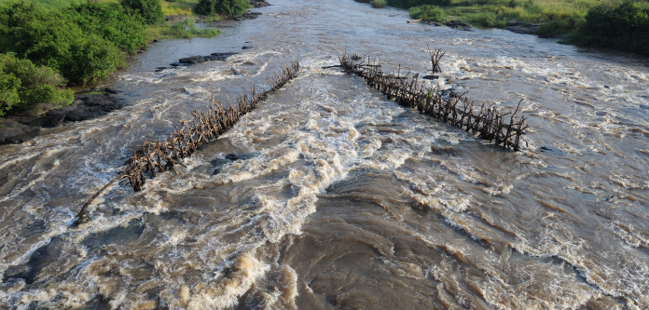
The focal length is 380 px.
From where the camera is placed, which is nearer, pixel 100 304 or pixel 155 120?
pixel 100 304

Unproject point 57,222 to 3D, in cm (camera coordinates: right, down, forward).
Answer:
(-634, 159, 899)

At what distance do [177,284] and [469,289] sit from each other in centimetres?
559

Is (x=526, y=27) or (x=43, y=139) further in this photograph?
(x=526, y=27)

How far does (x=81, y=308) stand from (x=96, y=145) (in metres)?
7.66

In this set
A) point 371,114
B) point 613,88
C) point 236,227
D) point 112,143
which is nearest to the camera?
point 236,227

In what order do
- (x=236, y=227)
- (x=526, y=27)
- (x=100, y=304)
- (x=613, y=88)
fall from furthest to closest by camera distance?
(x=526, y=27) → (x=613, y=88) → (x=236, y=227) → (x=100, y=304)

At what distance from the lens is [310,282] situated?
7453 millimetres

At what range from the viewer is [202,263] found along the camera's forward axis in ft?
25.5

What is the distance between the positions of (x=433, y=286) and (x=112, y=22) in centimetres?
2409

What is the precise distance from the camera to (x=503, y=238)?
8688 millimetres

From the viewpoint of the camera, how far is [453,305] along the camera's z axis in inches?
273

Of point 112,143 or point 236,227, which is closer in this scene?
point 236,227

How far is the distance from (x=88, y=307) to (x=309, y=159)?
709 centimetres

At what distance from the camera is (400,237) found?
8.65 m

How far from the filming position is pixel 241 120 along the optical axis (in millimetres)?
15235

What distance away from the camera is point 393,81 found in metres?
19.8

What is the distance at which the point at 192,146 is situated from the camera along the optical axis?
40.1 feet

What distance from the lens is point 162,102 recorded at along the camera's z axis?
55.6ft

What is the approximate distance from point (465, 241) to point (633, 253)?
3.60 m

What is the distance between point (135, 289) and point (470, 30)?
37.1 m

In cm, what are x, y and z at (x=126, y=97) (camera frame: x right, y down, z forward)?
(-911, -266, 1742)

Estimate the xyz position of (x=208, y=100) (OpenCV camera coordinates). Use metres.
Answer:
(-5.39, -2.55, 17.60)
